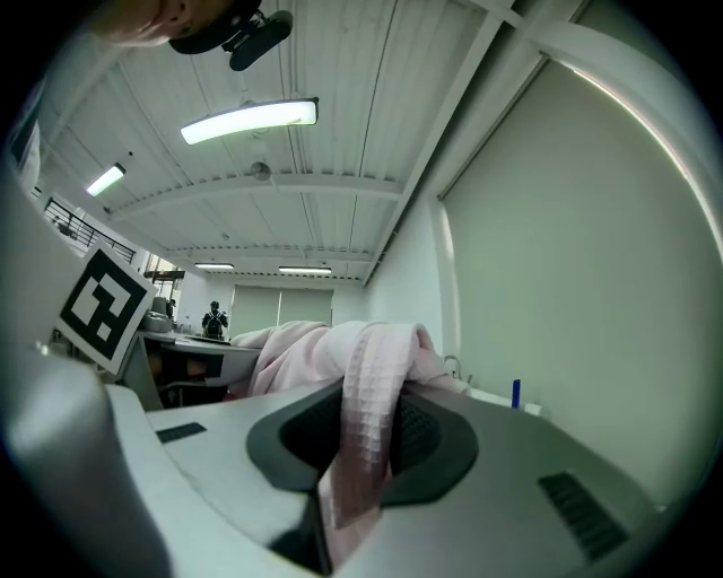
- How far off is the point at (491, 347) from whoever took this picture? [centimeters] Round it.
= 94
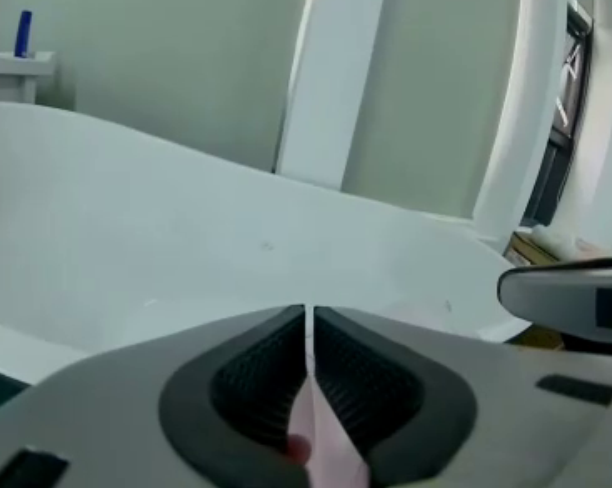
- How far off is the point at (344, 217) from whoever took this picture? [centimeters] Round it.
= 79
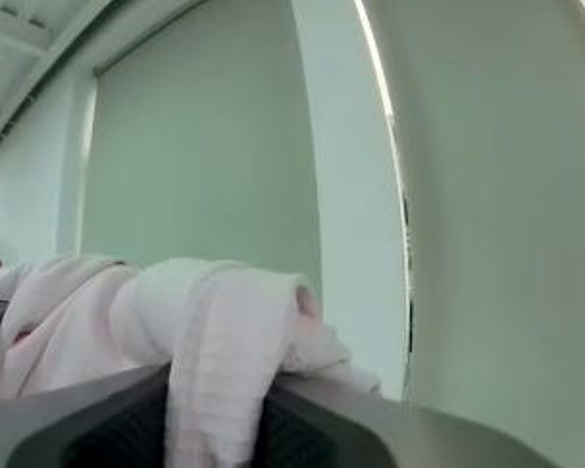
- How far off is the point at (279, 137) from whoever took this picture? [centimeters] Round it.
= 105
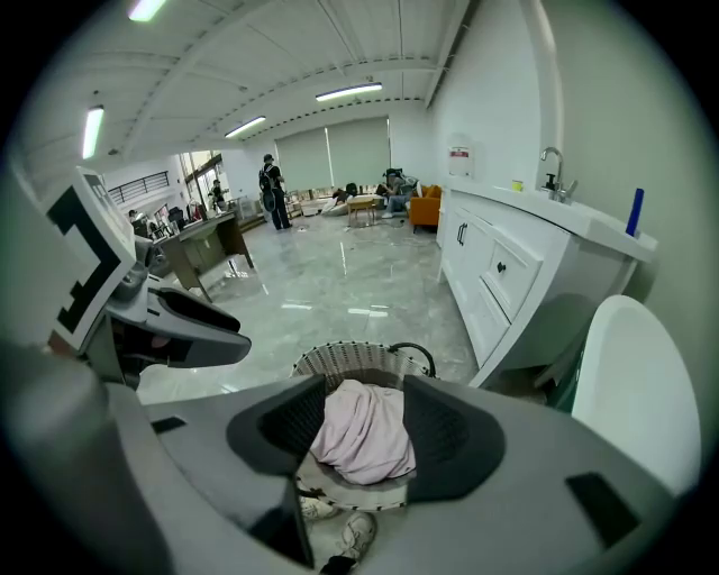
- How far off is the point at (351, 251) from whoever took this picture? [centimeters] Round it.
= 216
